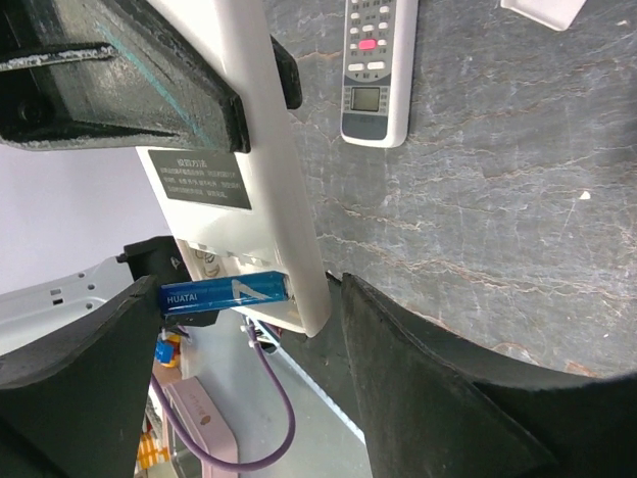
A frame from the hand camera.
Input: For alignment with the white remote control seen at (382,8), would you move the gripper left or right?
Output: Right.
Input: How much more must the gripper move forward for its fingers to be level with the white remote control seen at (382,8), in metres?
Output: 0.20 metres.
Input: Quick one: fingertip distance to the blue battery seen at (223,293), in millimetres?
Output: 10 millimetres.
